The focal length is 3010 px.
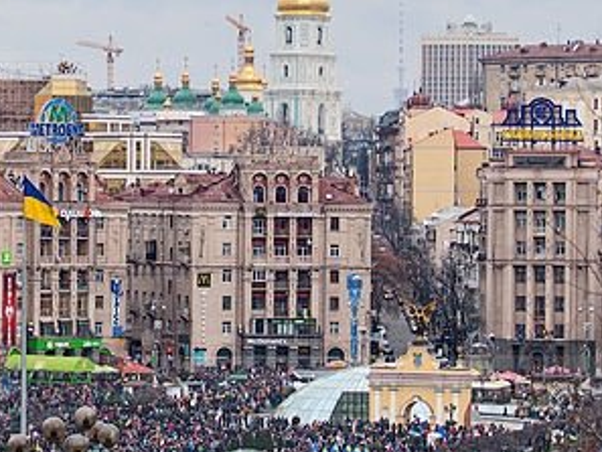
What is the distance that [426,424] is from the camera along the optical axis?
264 feet

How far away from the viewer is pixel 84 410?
33.9 metres

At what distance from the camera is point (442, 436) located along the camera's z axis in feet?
252

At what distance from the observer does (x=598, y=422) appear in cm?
5704

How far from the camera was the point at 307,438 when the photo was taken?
75.0 metres

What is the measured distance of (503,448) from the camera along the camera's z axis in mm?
70584

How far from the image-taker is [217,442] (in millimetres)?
74531
